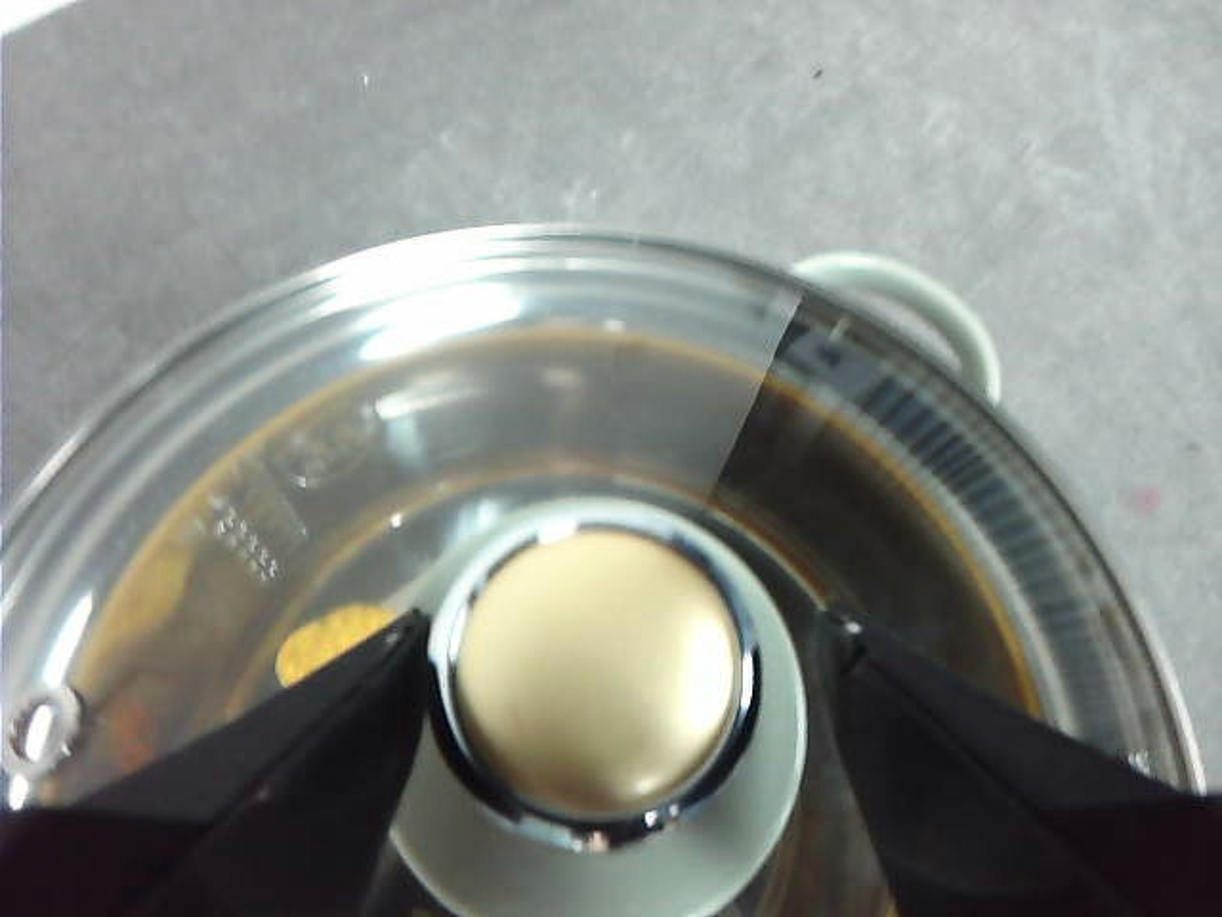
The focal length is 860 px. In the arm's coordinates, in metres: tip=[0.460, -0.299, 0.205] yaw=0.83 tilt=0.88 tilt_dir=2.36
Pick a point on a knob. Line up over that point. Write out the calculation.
Knob: pixel (596, 669)
Going straight down, the gripper lands at: (624, 635)
Gap right in the picture ≈ -0.004 m
Gap up in the picture ≈ -0.009 m
Picture right, in the arm's axes = (cos(yaw), sin(yaw)) = (cos(0.83), sin(0.83)) = (0.675, 0.738)
Picture up, in the arm's axes = (-sin(yaw), cos(yaw)) = (-0.738, 0.675)
Move = gap right × picture right + gap up × picture up = -0.004 × (0.675, 0.738) + (-0.009) × (-0.738, 0.675) = (0.004, -0.009) m
Goal = tip + move = (0.460, -0.299) + (0.004, -0.009) = (0.464, -0.308) m
Length of the move = √(0.004² + (-0.009)²) = 0.010 m
Lined up before moving (within 0.02 m)? 0.010 < 0.02, so yes
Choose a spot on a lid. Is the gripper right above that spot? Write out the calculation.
Lid: pixel (575, 365)
Going straight down, the gripper lands at: (624, 635)
Gap right in the picture ≈ -0.010 m
Gap up in the picture ≈ 0.092 m
Picture right, in the arm's axes = (cos(yaw), sin(yaw)) = (cos(0.83), sin(0.83)) = (0.675, 0.738)
Picture up, in the arm's axes = (-sin(yaw), cos(yaw)) = (-0.738, 0.675)
Move = gap right × picture right + gap up × picture up = -0.010 × (0.675, 0.738) + 0.092 × (-0.738, 0.675) = (-0.075, 0.055) m
Goal = tip + move = (0.460, -0.299) + (-0.075, 0.055) = (0.385, -0.244) m
Length of the move = √((-0.075)² + 0.055²) = 0.093 m
Lined up (within 0.02 m)? 0.093 ≥ 0.02, so no
